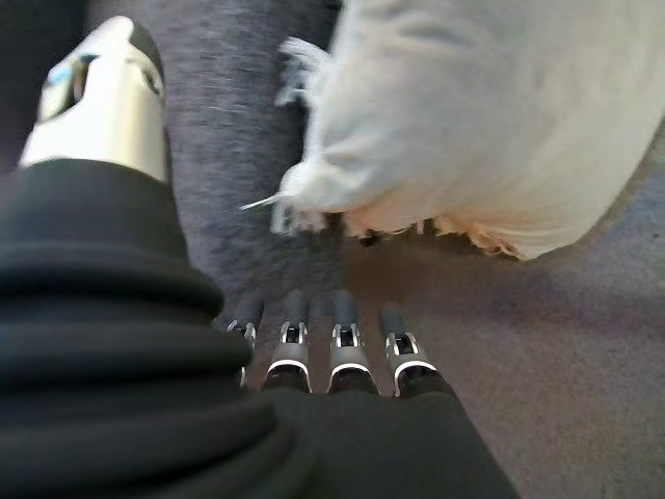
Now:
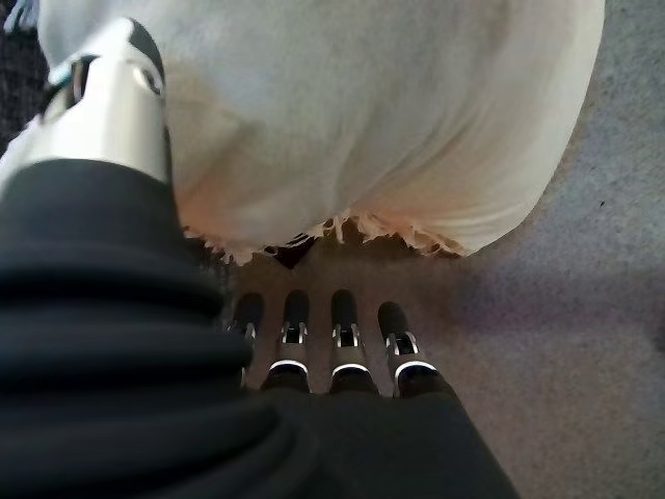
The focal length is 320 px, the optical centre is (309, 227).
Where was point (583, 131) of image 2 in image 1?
[651, 171]
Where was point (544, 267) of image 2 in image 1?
[592, 281]
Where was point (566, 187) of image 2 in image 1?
[626, 217]
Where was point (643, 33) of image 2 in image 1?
out of view
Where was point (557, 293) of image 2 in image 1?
[598, 305]
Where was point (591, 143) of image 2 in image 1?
[657, 183]
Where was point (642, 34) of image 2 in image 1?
out of view
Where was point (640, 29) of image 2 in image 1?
out of view
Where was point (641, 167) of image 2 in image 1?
out of view
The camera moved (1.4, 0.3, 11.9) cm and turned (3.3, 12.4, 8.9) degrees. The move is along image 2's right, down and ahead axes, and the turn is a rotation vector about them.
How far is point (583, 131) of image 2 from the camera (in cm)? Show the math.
Same point in image 1: (651, 171)
Lens distortion: too large to triangulate
Estimated depth ≈ 31.5 cm
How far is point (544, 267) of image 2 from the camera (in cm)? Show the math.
Same point in image 1: (592, 281)
Lens distortion: too large to triangulate
Estimated depth ≈ 33.1 cm
